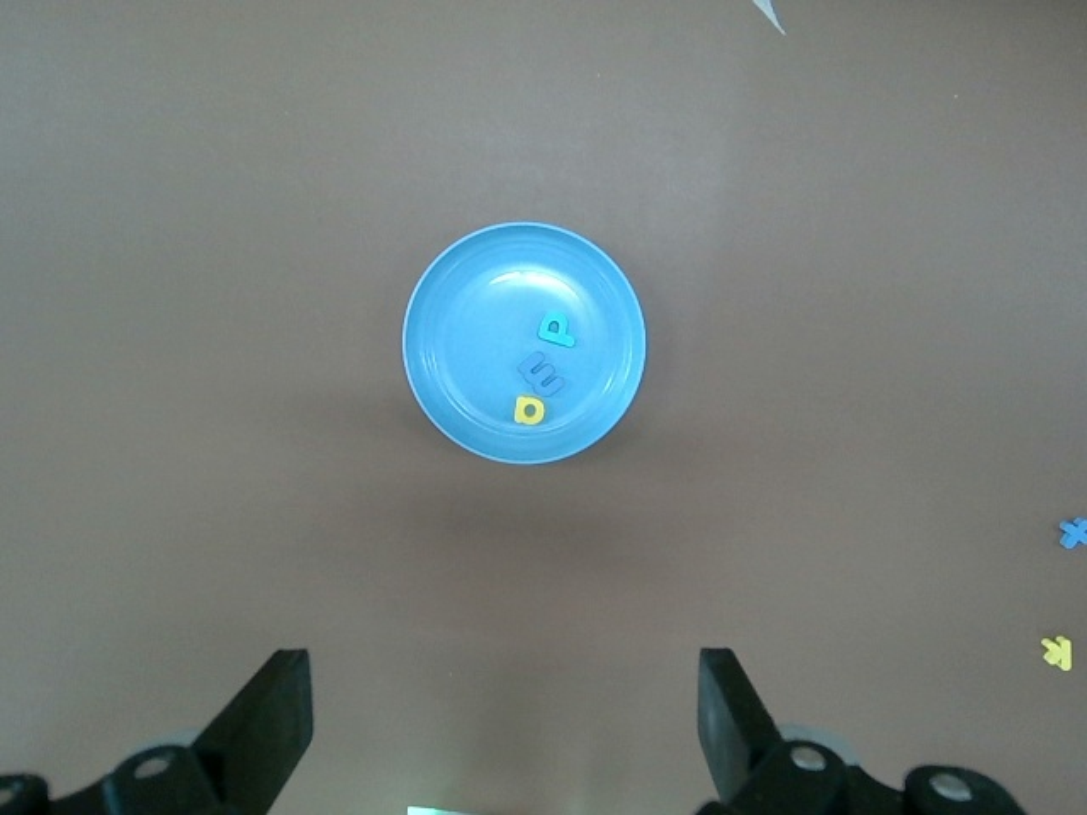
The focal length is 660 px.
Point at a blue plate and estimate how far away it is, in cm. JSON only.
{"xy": [522, 321], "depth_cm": 54.8}
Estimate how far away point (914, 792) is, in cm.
9.7
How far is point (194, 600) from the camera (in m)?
0.608
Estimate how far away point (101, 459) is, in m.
0.579
